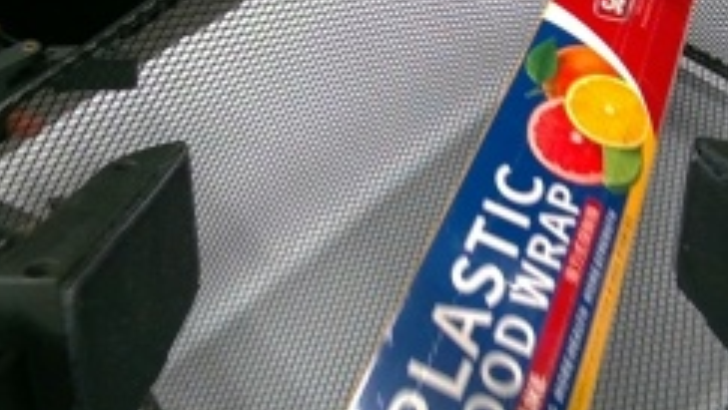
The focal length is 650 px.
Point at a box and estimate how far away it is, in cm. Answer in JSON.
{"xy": [468, 408], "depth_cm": 15.3}
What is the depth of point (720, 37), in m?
0.287
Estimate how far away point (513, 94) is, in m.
0.215
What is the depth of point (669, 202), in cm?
28.1
